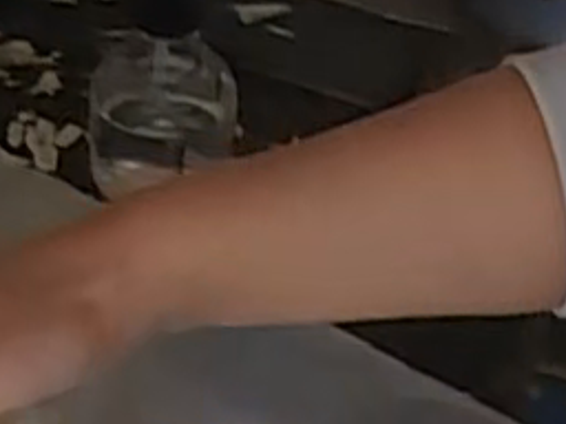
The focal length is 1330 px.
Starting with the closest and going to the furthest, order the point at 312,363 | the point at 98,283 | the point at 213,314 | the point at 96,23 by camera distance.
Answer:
the point at 98,283, the point at 213,314, the point at 312,363, the point at 96,23

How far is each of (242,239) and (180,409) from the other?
0.407ft

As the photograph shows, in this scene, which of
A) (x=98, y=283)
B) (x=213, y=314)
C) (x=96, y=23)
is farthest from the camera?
(x=96, y=23)

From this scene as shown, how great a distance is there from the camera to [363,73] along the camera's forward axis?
0.772 metres

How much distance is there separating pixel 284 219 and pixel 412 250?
0.044 meters

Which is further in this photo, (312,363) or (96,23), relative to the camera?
(96,23)

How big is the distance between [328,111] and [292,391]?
27.4 centimetres

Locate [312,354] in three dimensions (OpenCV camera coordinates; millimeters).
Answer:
(11, 52, 482)

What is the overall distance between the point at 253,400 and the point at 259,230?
0.122 meters

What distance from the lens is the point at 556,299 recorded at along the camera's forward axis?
0.419m

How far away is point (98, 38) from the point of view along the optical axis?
0.739 m

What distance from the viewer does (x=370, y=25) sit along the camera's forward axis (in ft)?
2.497

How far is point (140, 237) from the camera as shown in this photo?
0.359 metres

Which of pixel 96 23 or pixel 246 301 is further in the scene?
pixel 96 23

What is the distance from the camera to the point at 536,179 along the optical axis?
0.390m

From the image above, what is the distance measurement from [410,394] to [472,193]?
0.421 ft

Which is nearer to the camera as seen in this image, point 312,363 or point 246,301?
point 246,301

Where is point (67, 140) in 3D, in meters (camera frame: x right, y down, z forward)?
(-0.110, -0.037, 0.679)

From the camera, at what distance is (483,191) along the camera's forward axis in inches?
15.01

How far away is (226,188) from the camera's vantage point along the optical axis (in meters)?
0.365

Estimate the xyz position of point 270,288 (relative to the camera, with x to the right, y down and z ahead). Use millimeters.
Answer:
(-4, 22, 387)

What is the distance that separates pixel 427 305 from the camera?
41.2 centimetres

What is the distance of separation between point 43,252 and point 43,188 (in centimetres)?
15.2
